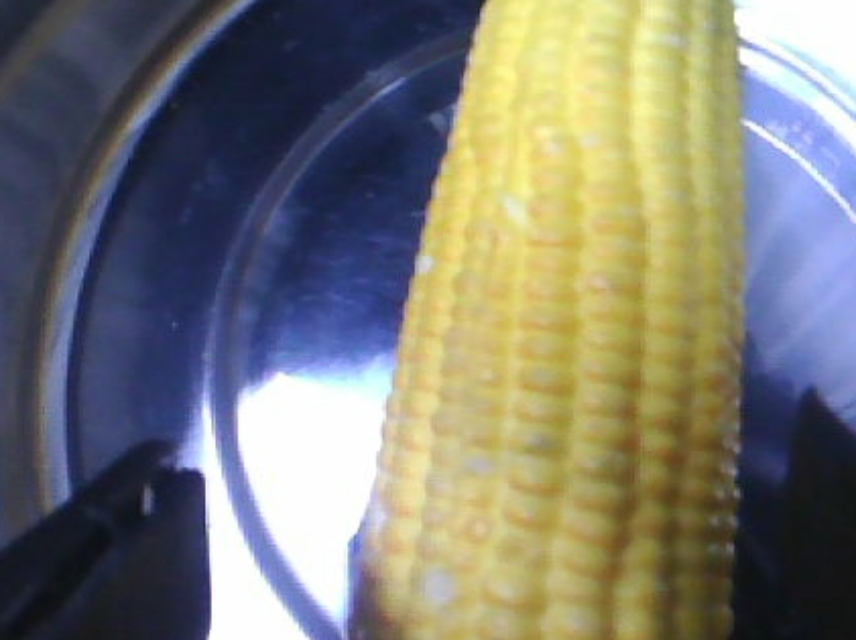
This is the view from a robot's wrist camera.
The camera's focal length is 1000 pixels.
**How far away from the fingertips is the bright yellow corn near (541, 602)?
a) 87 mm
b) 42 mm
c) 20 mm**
c) 20 mm

